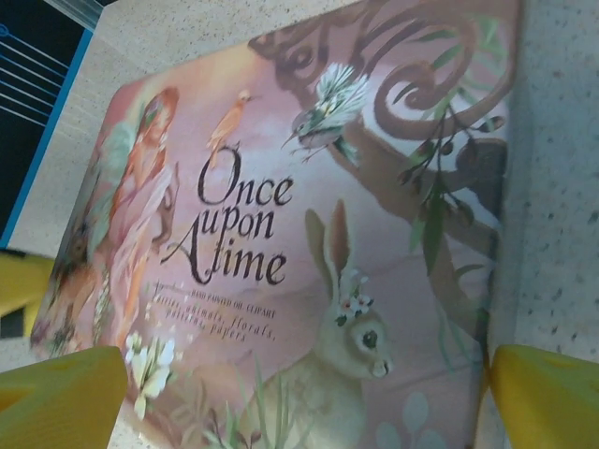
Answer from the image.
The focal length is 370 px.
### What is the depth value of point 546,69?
17.3 centimeters

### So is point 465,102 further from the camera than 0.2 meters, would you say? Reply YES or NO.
NO

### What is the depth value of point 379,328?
9.9 centimeters

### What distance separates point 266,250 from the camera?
13.1 centimeters

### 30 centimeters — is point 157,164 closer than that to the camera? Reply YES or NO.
YES

